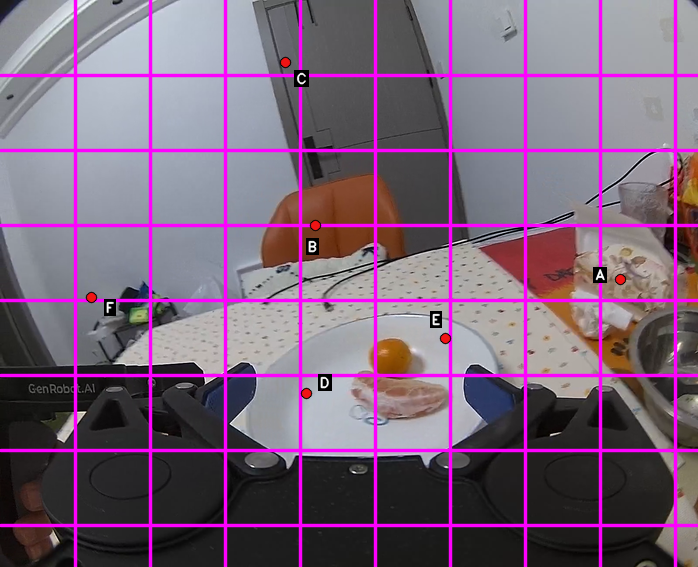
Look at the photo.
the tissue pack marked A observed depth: 26.9 cm.
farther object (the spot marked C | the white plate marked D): The spot marked C.
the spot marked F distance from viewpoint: 178.5 cm.
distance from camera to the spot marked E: 29.6 cm.
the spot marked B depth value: 102.7 cm.
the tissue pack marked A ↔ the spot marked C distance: 182.6 cm.
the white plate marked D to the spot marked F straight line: 241.1 cm.
